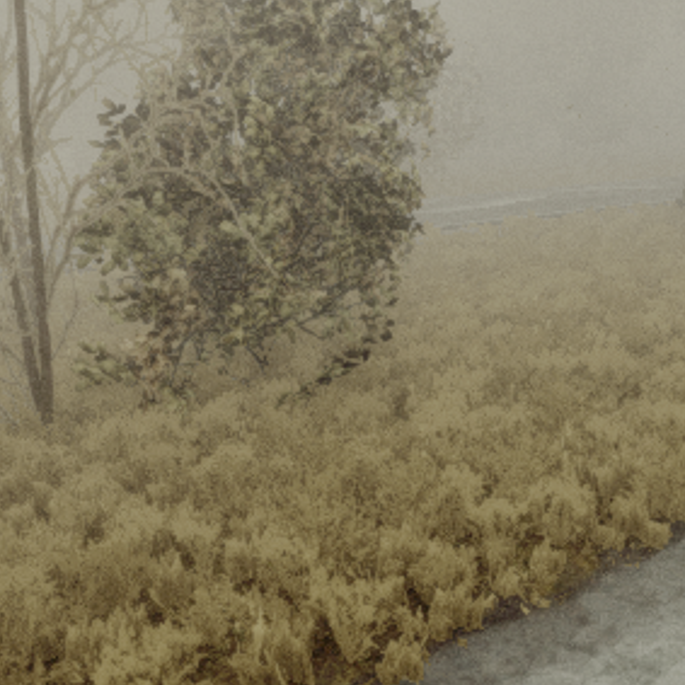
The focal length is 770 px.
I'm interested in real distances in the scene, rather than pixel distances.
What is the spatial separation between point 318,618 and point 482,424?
300cm

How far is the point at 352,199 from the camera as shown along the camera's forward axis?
9.07 meters

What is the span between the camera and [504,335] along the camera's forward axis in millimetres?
10759

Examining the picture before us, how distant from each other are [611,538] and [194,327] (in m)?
5.58

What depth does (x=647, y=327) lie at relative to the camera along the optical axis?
10559 mm

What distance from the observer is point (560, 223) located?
2054cm

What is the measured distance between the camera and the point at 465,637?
16.7 ft

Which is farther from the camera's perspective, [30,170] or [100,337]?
[100,337]

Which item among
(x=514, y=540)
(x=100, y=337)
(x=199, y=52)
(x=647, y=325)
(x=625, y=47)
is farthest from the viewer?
(x=625, y=47)

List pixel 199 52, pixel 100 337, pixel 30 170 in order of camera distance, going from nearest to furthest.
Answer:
pixel 30 170, pixel 199 52, pixel 100 337

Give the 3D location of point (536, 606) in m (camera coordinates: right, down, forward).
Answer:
(1.39, 1.90, 5.30)

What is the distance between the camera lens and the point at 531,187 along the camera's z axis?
33321 mm

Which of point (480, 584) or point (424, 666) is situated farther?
point (480, 584)

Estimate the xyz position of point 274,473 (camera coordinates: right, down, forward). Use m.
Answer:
(-0.58, 1.24, 7.42)

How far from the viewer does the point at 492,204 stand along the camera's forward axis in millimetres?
25814

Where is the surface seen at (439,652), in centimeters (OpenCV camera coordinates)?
(65, 207, 500)

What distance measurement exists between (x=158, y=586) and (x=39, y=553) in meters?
1.19

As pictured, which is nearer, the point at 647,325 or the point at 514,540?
the point at 514,540

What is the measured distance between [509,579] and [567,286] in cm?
862

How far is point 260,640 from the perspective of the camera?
16.1ft

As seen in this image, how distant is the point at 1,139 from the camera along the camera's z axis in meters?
8.15

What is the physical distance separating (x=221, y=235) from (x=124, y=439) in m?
2.37
